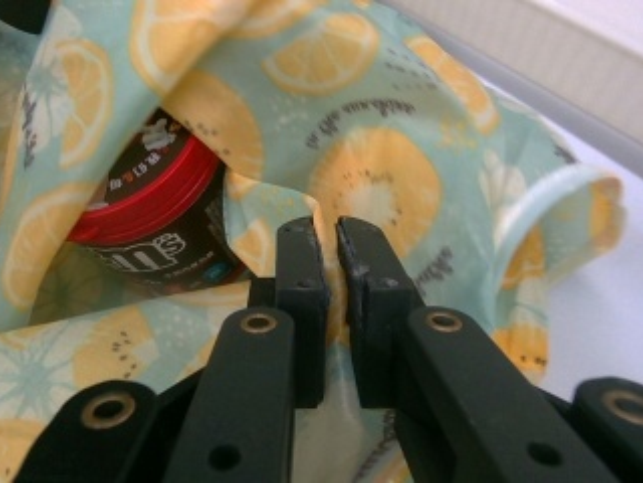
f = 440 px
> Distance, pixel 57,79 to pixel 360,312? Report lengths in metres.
~0.086 m
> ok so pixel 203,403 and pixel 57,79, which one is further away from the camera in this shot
pixel 57,79
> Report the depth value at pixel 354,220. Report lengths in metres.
~0.107 m
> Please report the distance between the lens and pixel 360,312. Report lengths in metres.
~0.080 m
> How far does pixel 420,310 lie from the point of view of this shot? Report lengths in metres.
~0.076 m
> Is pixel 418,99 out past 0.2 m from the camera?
no
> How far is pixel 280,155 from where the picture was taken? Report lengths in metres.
~0.116 m
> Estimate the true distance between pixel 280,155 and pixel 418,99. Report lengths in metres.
~0.042 m
